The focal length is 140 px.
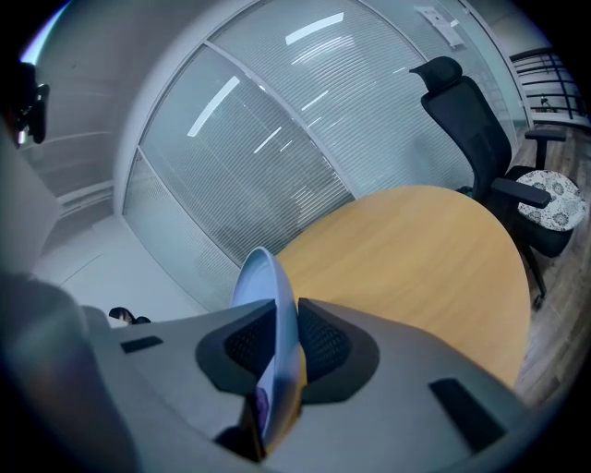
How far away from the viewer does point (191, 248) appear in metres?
1.164

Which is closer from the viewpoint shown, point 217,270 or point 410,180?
point 410,180

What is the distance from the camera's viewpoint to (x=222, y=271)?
1.230 m

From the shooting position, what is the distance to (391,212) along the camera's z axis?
0.415 metres

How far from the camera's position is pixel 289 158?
2.586 ft

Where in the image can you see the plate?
[267, 277]

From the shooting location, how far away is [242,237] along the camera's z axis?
1062 mm

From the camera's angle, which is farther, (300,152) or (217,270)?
(217,270)

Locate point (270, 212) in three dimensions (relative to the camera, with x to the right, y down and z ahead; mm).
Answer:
(-166, -140, 948)

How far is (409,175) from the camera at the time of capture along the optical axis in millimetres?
722

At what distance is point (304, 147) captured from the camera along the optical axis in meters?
0.751

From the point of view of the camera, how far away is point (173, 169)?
0.873m

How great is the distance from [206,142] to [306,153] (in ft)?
2.298

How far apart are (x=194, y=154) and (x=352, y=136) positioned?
1080 mm

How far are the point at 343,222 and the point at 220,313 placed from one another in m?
0.629

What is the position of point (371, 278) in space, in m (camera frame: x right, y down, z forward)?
(0.178, 0.106, 0.286)

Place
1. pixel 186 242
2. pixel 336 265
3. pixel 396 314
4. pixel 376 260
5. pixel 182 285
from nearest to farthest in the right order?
1. pixel 396 314
2. pixel 376 260
3. pixel 336 265
4. pixel 186 242
5. pixel 182 285

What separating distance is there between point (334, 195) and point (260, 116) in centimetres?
67.4
